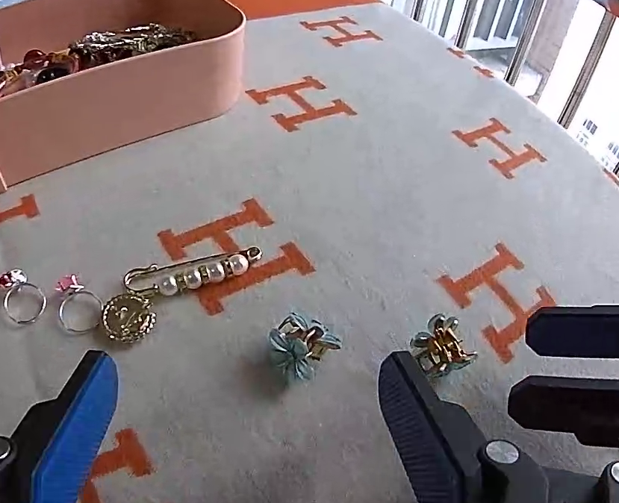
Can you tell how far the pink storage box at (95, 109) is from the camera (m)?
Approximately 0.184 m.
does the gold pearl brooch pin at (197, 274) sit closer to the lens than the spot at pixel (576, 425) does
No
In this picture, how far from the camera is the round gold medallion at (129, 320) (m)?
That's 0.149 m.
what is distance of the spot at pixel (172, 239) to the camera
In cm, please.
It's about 17.8 cm away.
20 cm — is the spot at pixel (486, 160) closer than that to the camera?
No
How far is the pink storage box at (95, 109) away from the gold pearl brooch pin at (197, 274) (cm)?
Best guess: 9.3 cm.
